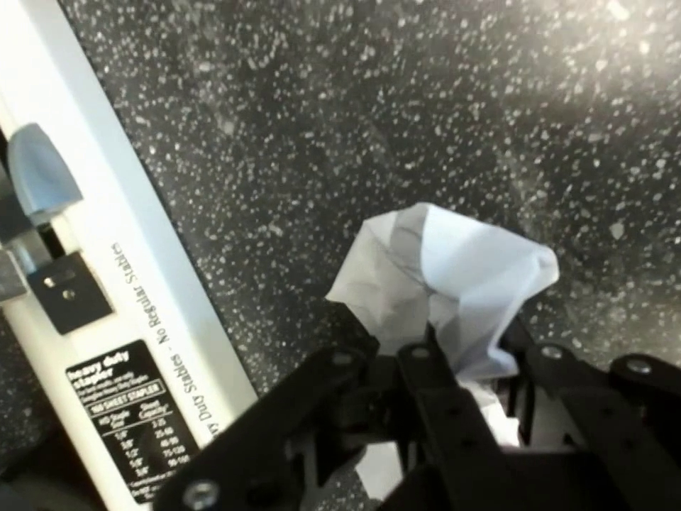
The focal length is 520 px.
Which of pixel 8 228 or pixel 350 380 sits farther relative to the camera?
pixel 8 228

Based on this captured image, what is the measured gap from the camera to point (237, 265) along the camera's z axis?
20.4cm

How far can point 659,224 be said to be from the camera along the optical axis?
0.155m

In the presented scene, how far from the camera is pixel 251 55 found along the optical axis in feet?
0.593

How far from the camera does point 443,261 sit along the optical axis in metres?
0.142

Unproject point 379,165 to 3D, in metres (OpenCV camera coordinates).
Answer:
(0.014, -0.031, 0.177)

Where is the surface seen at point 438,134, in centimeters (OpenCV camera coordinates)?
(3.2, -4.0, 16.8)

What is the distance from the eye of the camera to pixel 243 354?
0.213 meters

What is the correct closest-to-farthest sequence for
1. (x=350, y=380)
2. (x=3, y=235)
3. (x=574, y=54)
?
1. (x=350, y=380)
2. (x=574, y=54)
3. (x=3, y=235)

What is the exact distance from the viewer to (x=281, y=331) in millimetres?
205

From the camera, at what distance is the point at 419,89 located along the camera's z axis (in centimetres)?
16.7

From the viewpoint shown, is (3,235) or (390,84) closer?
(390,84)

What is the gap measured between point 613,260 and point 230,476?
0.442 ft

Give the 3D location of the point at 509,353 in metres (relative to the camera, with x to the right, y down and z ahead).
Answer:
(0.043, 0.025, 0.131)

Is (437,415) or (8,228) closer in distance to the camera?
(437,415)

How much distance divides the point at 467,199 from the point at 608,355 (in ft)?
0.233

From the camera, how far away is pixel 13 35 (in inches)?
7.30

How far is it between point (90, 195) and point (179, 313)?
5.2 cm

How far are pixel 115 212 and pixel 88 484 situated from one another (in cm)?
12.2

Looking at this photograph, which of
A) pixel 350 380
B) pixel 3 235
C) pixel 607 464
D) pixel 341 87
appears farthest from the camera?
pixel 3 235

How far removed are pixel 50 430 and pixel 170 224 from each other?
0.427 ft

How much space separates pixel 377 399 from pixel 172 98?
137 millimetres

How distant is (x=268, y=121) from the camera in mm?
185
